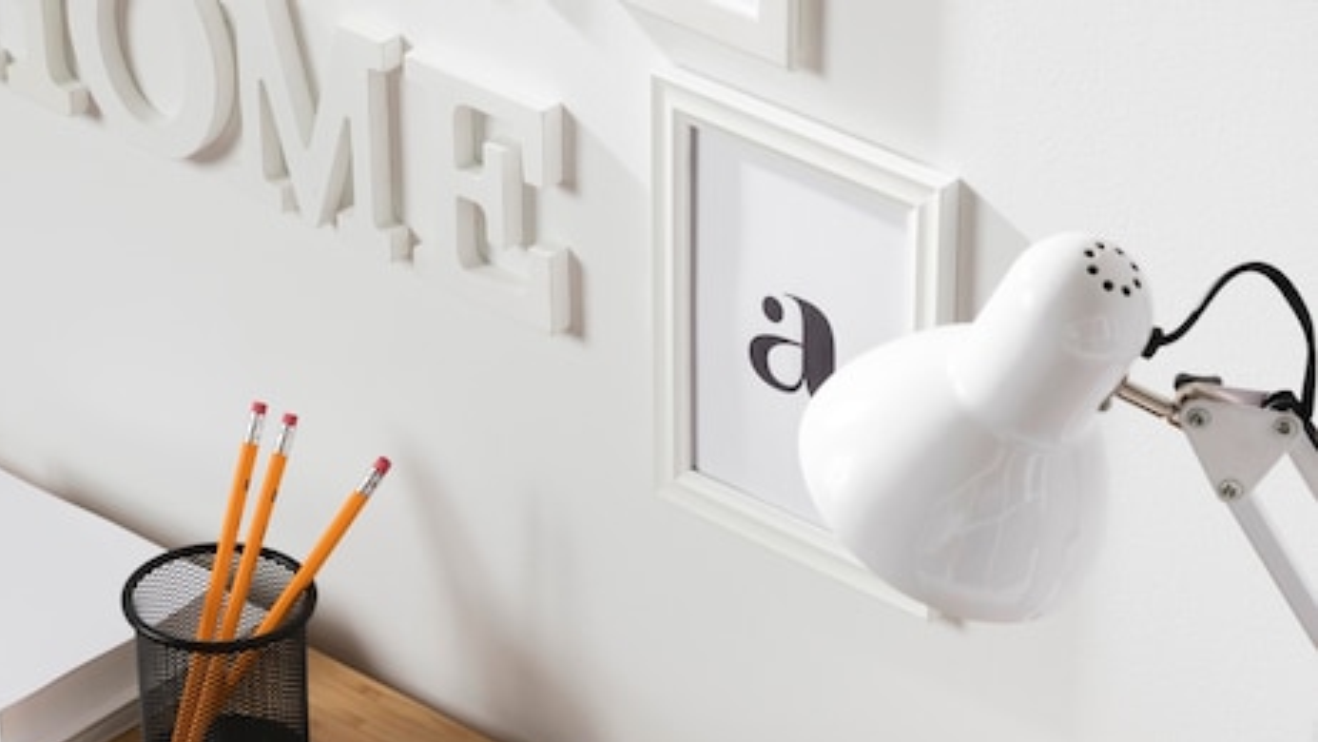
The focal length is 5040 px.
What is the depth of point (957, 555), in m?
1.603
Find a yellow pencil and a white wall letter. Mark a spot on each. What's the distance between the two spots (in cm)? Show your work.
Yellow pencil: pixel (218, 580), depth ≈ 206.2 cm
White wall letter: pixel (492, 198), depth ≈ 196.8 cm
Difference in the image plane ≈ 18.1 cm
Depth difference = 206.2 - 196.8 = 9.4 cm
Straight-line distance = √(difference in the image plane² + depth difference²) = √(18.1² + 9.4²) = 20.4 cm
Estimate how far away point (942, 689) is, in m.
1.924
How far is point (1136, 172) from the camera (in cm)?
175.8
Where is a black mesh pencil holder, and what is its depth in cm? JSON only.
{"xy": [221, 683], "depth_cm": 204.7}
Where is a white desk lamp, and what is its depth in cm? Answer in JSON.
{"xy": [997, 552], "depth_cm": 160.3}
